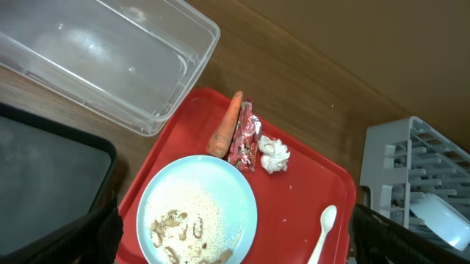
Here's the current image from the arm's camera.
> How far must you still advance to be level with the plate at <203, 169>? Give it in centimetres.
25.2cm
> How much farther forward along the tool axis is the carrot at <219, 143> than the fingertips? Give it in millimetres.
267mm
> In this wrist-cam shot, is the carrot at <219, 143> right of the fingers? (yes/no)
no
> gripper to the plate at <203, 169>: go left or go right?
left
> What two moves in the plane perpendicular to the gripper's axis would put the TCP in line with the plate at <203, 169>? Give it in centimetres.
left 5.3cm and down 15.3cm
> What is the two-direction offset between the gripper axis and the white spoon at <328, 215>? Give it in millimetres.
right 180mm and down 274mm
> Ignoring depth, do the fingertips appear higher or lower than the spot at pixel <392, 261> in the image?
higher
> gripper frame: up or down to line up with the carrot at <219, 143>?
down
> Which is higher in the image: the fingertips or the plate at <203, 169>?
the plate at <203, 169>
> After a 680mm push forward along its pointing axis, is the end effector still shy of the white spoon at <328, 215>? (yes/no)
no
